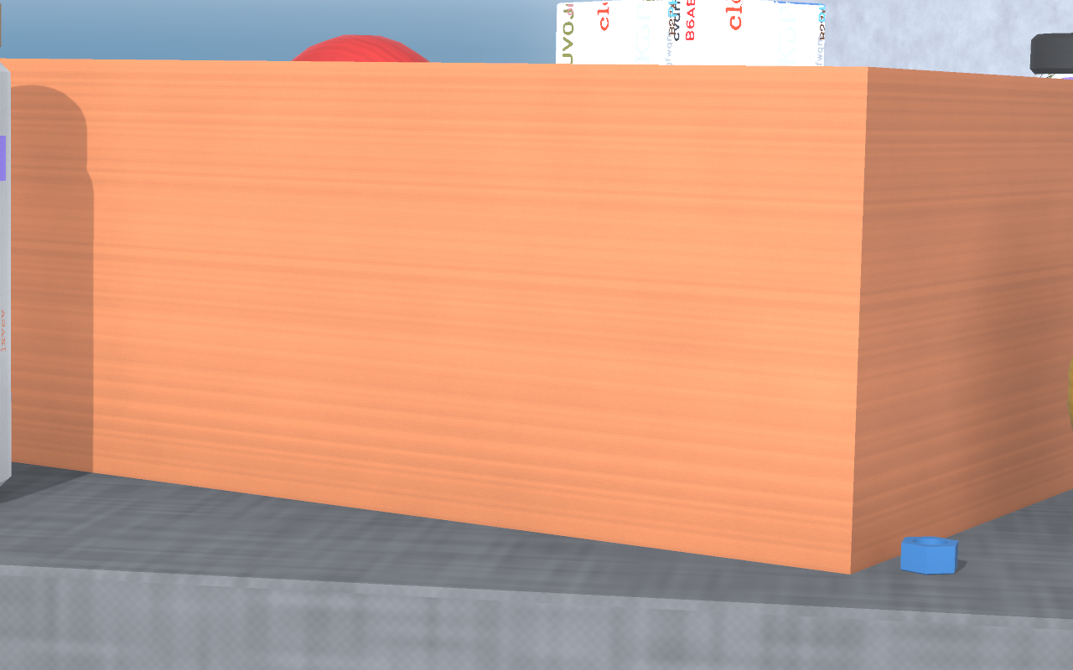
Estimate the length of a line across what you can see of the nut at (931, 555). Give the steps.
Real size ≈ 1.3 cm
Edge pixels: (901, 555), (957, 555)
Size in pixels = 957 − 901 = 56 px
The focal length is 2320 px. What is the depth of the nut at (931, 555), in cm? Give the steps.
Depth = focal length × real size / size in pixels = 2320 × 1.3 / 56 = 53.9 cm
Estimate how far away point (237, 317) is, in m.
0.644
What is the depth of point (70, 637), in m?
0.539
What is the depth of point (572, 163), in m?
0.584
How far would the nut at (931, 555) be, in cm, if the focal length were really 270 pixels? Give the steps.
Depth = focal length × real size / size in pixels = 270 × 1.3 / 56 = 6.3 cm
